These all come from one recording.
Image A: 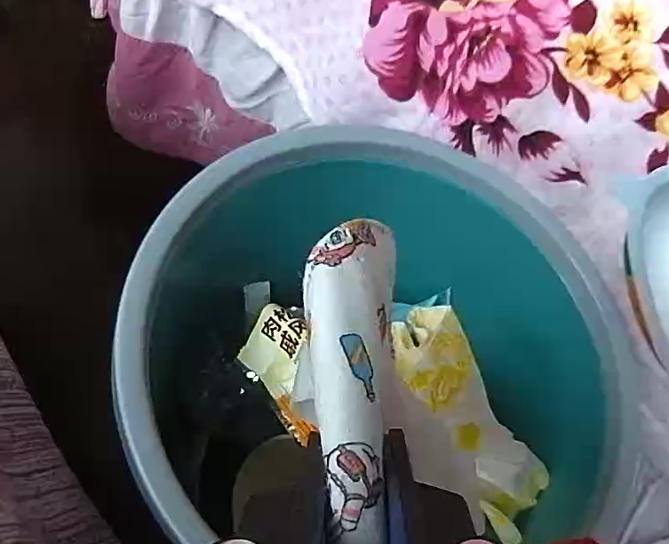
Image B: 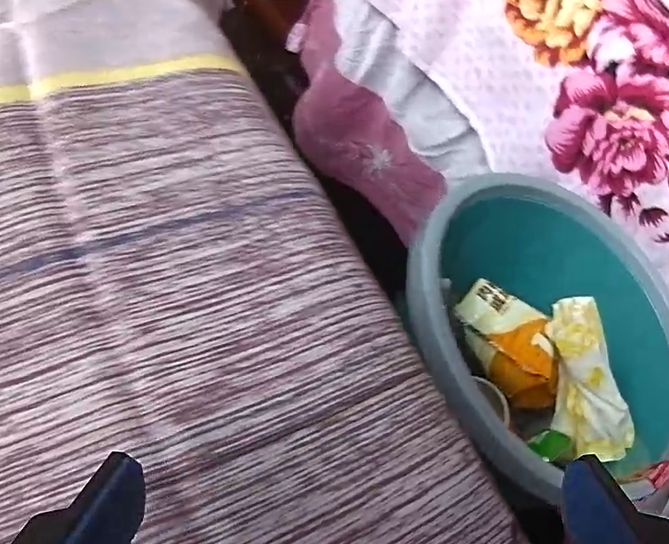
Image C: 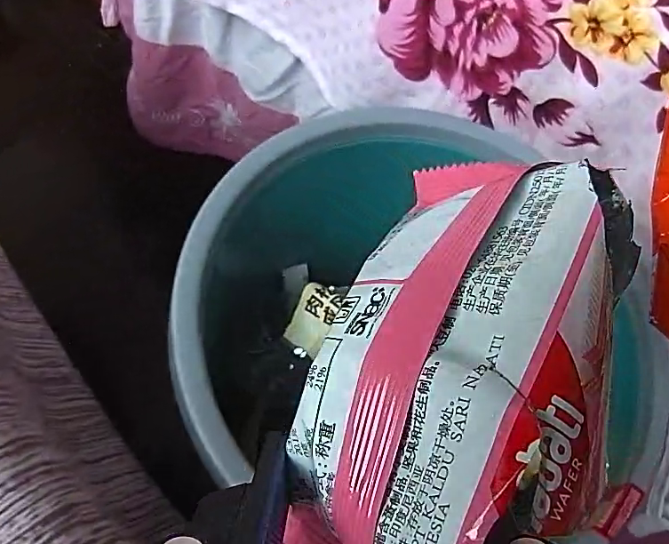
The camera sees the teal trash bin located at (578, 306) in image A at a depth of 10.4 in.
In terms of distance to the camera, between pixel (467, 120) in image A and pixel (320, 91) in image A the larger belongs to pixel (320, 91) in image A.
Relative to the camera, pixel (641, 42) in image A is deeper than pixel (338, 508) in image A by 4.4 in.
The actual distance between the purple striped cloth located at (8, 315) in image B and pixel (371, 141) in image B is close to 20.6 in.
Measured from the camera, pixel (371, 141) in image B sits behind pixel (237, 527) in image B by 19.0 in.
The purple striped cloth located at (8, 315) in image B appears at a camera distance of 6.2 in.
